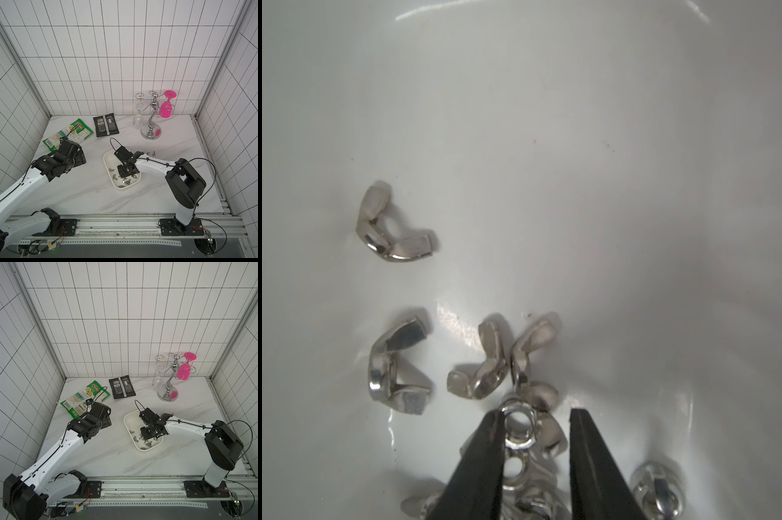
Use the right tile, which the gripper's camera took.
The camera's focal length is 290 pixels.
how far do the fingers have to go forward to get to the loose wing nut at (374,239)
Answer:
4.3 centimeters.
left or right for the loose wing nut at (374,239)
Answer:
Left.
